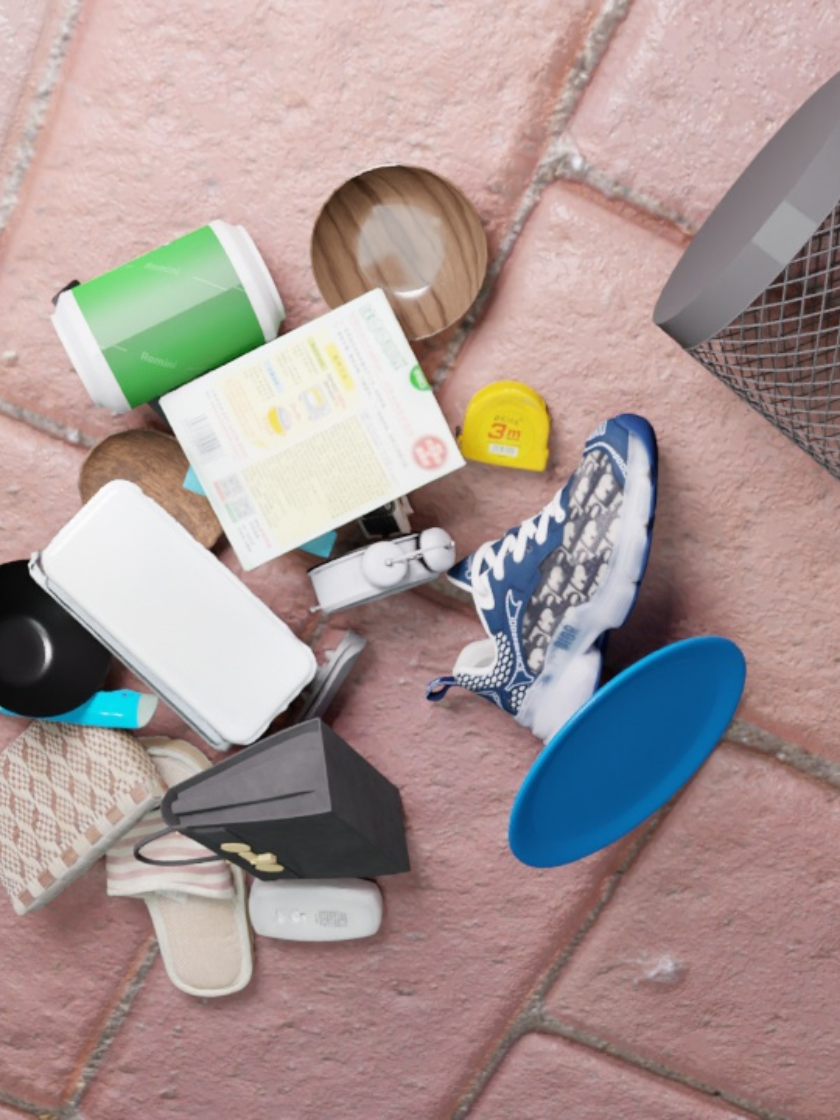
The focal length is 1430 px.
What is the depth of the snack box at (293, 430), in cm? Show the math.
Edges: (202, 486), (424, 375)
Physical span across the view ≈ 16.8 cm
Apparent span = √((424 − 202)² + (486 − 375)²) = 248 px
Distance = focal length × physical span ÷ apparent span = 1430 × 16.8 ÷ 248 = 96.9 cm
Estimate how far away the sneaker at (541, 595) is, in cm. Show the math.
Edges: (635, 413), (524, 728)
Physical span across the view ≈ 24.1 cm
Apparent span = √((635 − 524)² + (728 − 413)²) = 334 px
Distance = focal length × physical span ÷ apparent span = 1430 × 24.1 ÷ 334 = 103.2 cm
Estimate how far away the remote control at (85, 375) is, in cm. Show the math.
Edges: (70, 280), (163, 425)
Physical span across the view ≈ 12.3 cm
Apparent span = √((163 − 70)² + (425 − 280)²) = 172 px
Distance = focal length × physical span ÷ apparent span = 1430 × 12.3 ÷ 172 = 102.3 cm
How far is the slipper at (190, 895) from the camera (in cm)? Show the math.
Edges: (161, 737), (192, 996)
Physical span across the view ≈ 22.1 cm
Apparent span = √((192 − 161)² + (996 − 737)²) = 261 px
Distance = focal length × physical span ÷ apparent span = 1430 × 22.1 ÷ 261 = 121.1 cm
